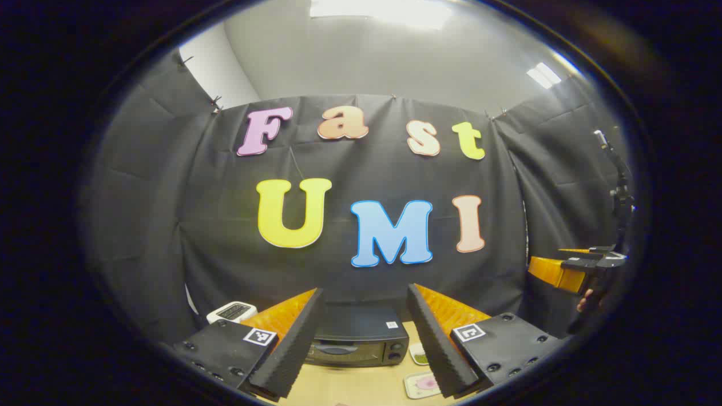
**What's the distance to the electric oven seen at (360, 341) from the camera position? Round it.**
About 0.34 m.

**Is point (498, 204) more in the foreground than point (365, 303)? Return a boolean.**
False

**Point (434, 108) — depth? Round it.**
About 0.94 m.

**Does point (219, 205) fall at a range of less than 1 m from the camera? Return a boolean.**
True

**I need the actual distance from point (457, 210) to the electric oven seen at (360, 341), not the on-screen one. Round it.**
About 0.74 m.

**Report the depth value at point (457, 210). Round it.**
About 0.79 m.

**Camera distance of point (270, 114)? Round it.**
About 0.85 m.

